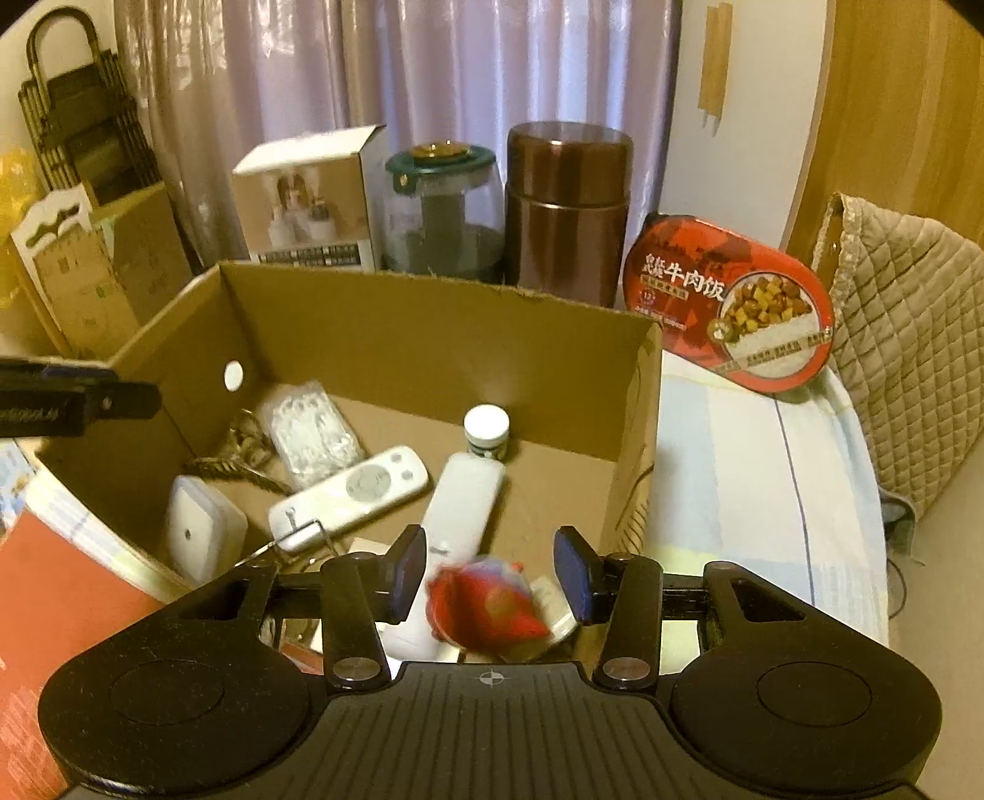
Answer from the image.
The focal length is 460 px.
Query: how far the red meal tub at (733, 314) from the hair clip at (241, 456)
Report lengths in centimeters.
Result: roughly 43.2 cm
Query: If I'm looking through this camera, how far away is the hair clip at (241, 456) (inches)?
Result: roughly 12.9 in
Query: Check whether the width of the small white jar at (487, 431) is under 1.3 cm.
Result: no
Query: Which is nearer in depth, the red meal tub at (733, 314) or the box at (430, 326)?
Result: the box
